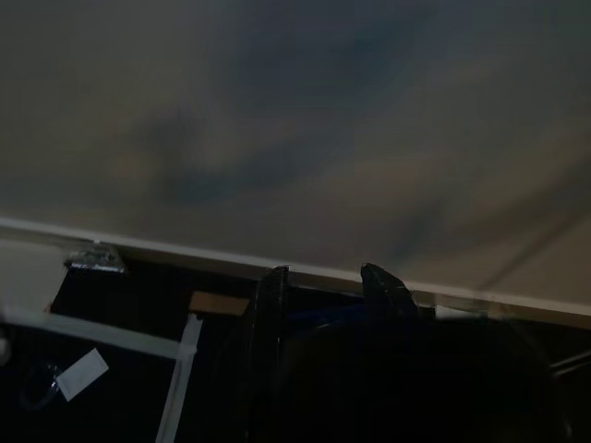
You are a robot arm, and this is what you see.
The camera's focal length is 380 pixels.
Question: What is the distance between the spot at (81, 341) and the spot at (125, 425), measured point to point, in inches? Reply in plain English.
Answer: The distance of the spot at (81, 341) from the spot at (125, 425) is about 6.0 in.

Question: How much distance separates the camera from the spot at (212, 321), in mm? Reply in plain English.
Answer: The estimated depth of the spot at (212, 321) from the camera is 657 mm.

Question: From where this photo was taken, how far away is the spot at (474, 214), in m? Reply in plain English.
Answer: The camera is separated from the spot at (474, 214) by 0.432 m.

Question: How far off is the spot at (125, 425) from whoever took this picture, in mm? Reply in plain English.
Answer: Looking through the camera, the spot at (125, 425) is about 574 mm away.

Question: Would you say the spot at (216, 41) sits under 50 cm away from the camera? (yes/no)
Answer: yes

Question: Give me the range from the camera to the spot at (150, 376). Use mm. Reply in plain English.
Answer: In camera coordinates, the spot at (150, 376) has a depth of 607 mm.

